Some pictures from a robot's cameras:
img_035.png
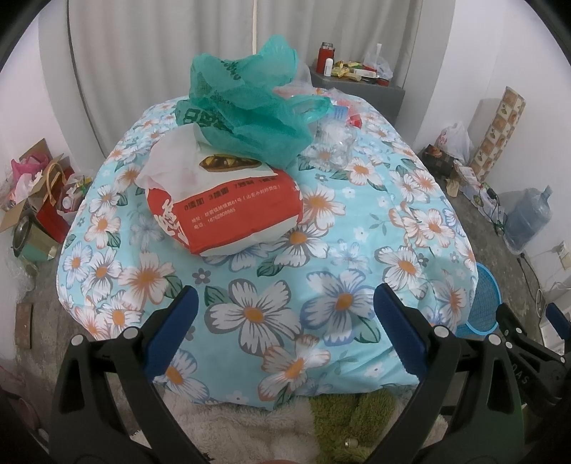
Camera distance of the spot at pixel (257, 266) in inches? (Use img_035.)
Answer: 8.0
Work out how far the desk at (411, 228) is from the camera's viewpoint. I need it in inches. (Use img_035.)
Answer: 9.6
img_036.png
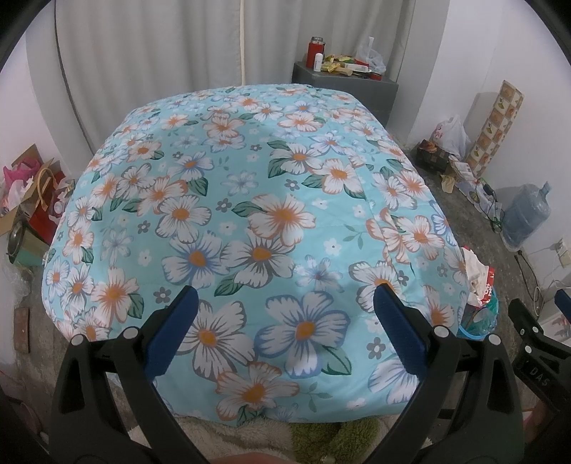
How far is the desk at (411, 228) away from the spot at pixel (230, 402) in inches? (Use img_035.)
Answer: 10.7
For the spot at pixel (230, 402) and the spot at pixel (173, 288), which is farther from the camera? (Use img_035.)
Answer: spot at pixel (173, 288)
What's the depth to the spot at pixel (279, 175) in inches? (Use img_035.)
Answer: 8.5
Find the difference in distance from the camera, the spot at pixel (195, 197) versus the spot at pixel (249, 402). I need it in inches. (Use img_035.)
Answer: 2.2
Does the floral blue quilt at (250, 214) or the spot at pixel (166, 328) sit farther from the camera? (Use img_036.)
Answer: floral blue quilt at (250, 214)
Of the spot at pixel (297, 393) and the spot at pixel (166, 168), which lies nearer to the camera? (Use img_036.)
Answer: spot at pixel (297, 393)
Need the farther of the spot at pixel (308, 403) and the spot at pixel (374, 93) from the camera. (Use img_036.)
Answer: spot at pixel (374, 93)
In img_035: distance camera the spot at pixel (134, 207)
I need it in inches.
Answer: 9.5
